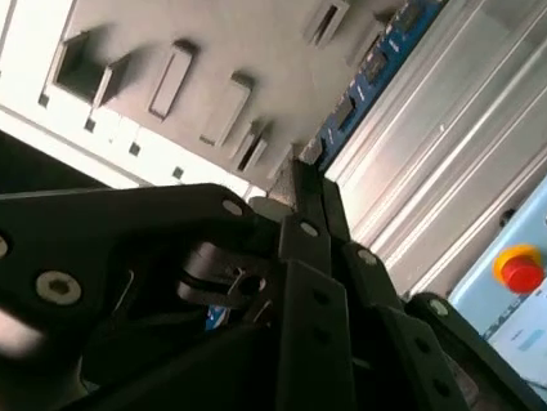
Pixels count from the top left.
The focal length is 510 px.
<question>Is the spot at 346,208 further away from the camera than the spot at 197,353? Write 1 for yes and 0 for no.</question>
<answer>1</answer>
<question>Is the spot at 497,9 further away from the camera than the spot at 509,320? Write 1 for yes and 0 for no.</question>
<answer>0</answer>
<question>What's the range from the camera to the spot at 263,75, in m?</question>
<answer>0.379 m from the camera.</answer>
